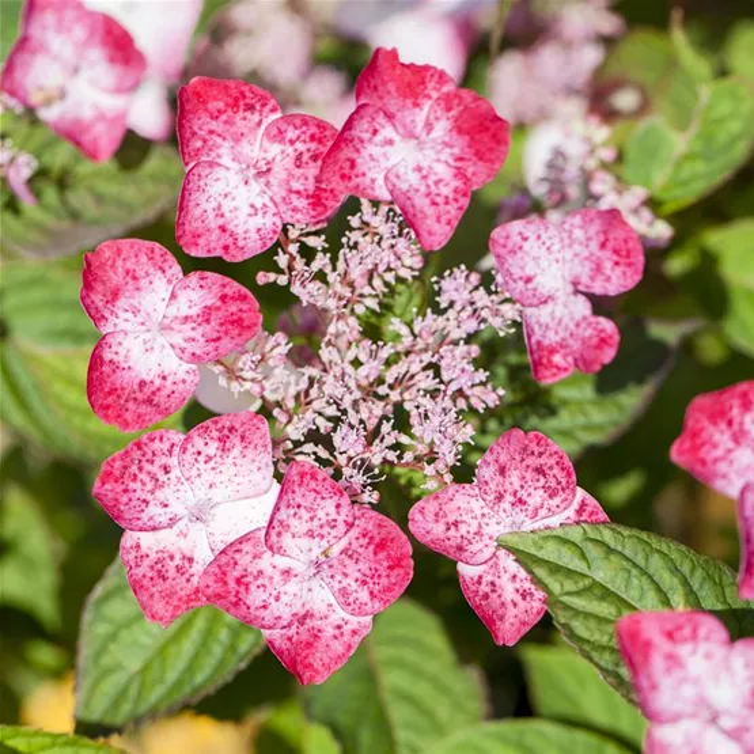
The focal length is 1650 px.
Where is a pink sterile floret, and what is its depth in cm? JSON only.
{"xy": [313, 572], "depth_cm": 26.7}
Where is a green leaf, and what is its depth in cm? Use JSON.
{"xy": [622, 584], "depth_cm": 26.4}
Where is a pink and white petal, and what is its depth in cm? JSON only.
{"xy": [673, 660], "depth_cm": 24.3}
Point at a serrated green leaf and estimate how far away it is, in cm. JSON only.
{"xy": [151, 656], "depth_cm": 31.6}
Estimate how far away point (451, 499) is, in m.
0.267
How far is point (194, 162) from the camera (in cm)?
27.9
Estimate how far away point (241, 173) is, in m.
0.280
